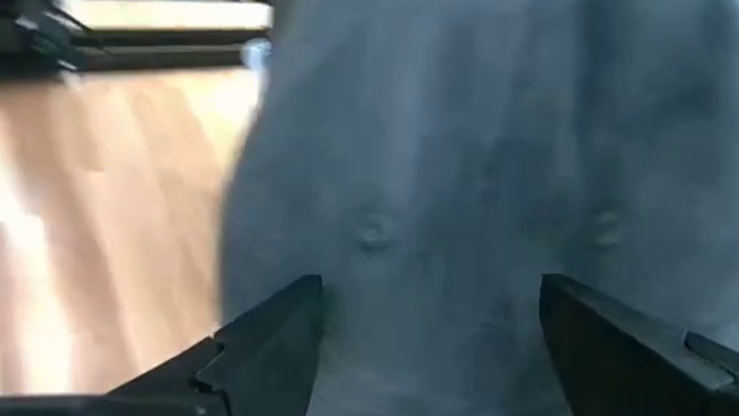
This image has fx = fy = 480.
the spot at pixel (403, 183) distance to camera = 10.8 cm
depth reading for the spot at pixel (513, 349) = 11.1 cm
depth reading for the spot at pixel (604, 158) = 10.6 cm
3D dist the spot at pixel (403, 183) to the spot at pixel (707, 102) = 7.1 cm
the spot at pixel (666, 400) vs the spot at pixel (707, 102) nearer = the spot at pixel (666, 400)
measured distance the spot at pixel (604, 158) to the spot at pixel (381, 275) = 5.8 cm
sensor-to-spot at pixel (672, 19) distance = 10.1 cm
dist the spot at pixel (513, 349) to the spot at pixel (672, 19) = 8.3 cm
